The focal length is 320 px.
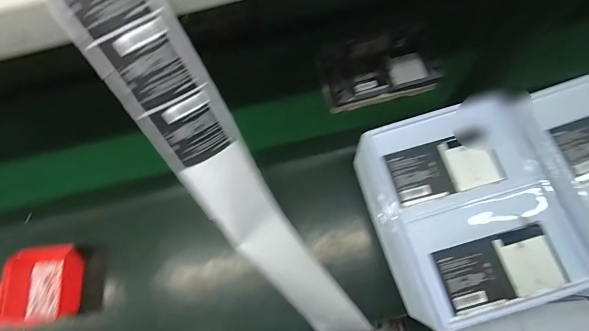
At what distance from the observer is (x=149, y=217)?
0.683 metres

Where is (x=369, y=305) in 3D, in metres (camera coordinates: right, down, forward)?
(0.147, 0.275, 0.626)

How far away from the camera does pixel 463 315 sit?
1.468 feet

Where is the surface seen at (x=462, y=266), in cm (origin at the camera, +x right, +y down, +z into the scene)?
(24.6, 14.8, 47.0)

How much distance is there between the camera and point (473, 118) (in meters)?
0.541

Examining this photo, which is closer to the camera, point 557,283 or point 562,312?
point 557,283

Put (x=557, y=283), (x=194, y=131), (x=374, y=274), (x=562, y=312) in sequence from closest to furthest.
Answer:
1. (x=194, y=131)
2. (x=557, y=283)
3. (x=374, y=274)
4. (x=562, y=312)

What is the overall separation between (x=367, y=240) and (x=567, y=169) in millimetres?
343

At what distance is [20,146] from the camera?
2.782 feet

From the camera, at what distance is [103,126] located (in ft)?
3.039

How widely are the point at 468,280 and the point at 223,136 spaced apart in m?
0.401

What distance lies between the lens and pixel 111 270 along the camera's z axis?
68.1 centimetres

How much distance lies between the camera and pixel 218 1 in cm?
35.0

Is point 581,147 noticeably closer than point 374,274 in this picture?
Yes

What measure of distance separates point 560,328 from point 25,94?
4.545ft

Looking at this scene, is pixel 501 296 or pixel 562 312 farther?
pixel 562 312

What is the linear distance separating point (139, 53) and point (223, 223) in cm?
24.1

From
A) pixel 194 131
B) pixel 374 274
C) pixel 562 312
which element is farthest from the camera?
pixel 562 312

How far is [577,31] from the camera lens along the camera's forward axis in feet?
3.208

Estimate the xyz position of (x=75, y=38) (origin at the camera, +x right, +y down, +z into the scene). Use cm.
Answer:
(-21.5, -12.4, 31.4)

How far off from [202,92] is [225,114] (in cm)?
3.8

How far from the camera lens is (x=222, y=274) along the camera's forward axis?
62.2 cm

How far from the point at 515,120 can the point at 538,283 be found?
25.6 centimetres
